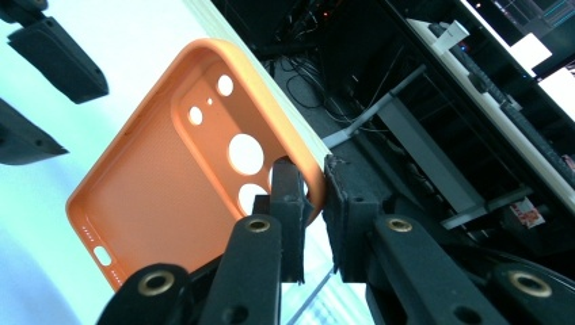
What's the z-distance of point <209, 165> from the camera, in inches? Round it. 5
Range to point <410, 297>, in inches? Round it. 2
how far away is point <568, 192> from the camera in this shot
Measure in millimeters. 963
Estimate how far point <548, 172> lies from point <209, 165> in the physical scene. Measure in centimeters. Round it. 121
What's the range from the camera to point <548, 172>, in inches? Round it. 37
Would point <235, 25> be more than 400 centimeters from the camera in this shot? No
